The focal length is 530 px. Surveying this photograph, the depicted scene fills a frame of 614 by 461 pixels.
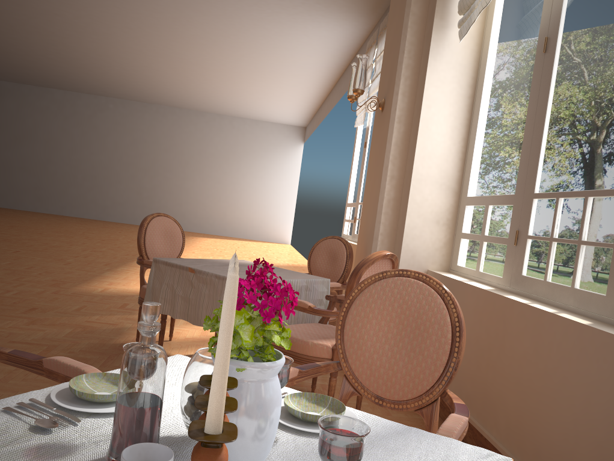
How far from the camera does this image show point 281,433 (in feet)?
2.98

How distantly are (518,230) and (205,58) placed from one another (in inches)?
380

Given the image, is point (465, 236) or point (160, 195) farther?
point (160, 195)

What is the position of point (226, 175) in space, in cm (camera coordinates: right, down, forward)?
(-269, -184, 1785)

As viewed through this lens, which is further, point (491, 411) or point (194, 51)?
point (194, 51)

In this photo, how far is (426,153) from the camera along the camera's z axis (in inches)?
141

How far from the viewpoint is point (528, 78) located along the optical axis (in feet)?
9.51

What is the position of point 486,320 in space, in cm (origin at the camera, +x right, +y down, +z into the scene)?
(90, 45, 267)

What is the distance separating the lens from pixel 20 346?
3341mm

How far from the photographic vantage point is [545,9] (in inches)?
110

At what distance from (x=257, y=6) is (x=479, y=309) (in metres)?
6.54

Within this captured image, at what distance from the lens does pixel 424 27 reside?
372 cm

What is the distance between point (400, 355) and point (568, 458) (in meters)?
0.88

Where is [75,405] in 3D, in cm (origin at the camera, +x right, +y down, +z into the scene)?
(-39, 29, 89)

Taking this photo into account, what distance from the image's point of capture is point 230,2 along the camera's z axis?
7860mm

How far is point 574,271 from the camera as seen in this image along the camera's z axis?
2.26 m

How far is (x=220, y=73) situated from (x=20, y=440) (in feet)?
39.9

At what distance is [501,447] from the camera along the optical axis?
7.63 ft

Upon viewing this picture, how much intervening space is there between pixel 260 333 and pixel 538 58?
266 cm

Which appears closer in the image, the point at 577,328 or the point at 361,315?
the point at 361,315

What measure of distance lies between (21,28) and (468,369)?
11349mm

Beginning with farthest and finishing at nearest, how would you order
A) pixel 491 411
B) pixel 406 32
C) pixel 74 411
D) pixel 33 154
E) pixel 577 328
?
1. pixel 33 154
2. pixel 406 32
3. pixel 491 411
4. pixel 577 328
5. pixel 74 411

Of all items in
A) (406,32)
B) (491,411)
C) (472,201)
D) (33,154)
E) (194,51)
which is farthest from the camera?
(33,154)
